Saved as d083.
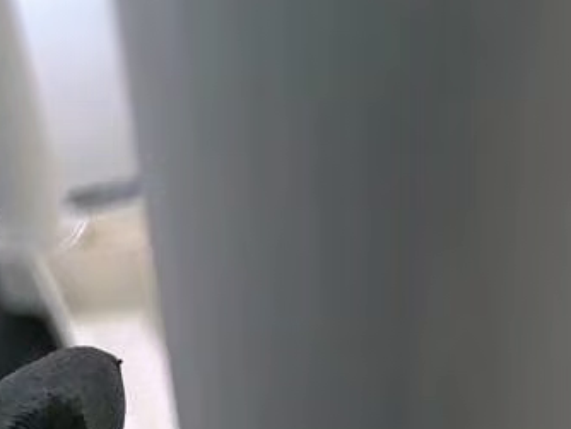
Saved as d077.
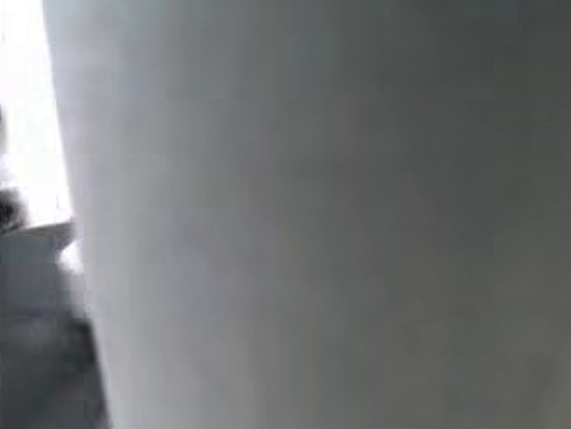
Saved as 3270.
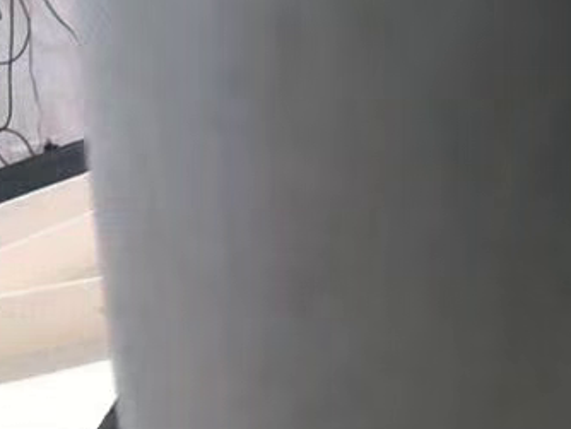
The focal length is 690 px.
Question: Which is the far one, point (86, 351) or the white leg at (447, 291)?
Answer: point (86, 351)

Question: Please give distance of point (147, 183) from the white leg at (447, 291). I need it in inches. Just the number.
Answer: 0.9

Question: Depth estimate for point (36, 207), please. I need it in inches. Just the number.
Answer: 12.3

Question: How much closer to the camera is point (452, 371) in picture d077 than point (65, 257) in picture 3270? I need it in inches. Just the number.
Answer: 10.4

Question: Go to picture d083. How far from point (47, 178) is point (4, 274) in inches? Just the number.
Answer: 2.1

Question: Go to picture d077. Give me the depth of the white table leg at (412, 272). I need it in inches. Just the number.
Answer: 1.8

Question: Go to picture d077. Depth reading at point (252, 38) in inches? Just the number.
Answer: 1.7

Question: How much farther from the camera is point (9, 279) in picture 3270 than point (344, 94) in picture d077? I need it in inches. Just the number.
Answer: 10.0

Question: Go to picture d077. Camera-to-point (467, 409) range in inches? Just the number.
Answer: 1.9

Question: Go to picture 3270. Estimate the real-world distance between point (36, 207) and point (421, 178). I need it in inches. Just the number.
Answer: 11.6

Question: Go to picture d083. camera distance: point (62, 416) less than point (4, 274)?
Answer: yes

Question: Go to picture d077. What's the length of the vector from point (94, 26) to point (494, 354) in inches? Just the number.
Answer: 1.4

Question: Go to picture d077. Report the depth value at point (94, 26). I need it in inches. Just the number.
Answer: 1.9

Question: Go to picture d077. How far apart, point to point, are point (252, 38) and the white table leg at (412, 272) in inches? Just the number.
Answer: 0.7

